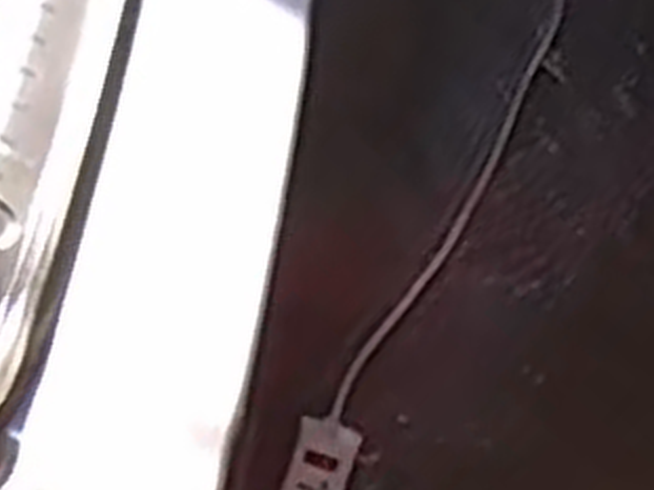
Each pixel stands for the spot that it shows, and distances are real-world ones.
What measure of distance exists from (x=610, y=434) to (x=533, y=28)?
0.48 metres

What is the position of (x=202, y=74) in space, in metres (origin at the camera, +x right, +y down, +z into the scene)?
(-0.087, -0.119, 1.035)

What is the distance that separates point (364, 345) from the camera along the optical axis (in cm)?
155.5

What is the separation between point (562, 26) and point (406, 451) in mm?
551

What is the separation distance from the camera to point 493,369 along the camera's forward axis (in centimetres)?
157.5

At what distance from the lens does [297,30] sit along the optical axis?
100.7cm

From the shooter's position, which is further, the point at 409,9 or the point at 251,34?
the point at 409,9

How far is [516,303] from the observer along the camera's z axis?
1627 millimetres

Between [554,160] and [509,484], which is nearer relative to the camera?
[509,484]

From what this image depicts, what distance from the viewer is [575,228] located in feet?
5.46

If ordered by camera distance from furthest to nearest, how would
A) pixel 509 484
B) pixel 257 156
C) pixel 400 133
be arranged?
pixel 400 133, pixel 509 484, pixel 257 156

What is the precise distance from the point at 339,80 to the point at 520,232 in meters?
0.26

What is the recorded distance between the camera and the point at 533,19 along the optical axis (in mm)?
1747

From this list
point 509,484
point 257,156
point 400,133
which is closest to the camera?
point 257,156

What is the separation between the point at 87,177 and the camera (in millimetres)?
886

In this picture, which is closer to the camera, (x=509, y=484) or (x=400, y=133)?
(x=509, y=484)

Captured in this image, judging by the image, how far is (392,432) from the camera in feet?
4.97

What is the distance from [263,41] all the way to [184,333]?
217 millimetres

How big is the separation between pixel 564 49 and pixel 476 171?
0.19 metres

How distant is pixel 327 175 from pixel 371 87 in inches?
4.78

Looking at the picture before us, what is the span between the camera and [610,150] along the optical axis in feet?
5.67

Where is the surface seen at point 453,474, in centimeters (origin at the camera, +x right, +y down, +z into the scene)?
(12.6, 23.0, 150.7)

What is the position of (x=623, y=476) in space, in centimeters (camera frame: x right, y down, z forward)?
(29.6, 23.3, 153.0)
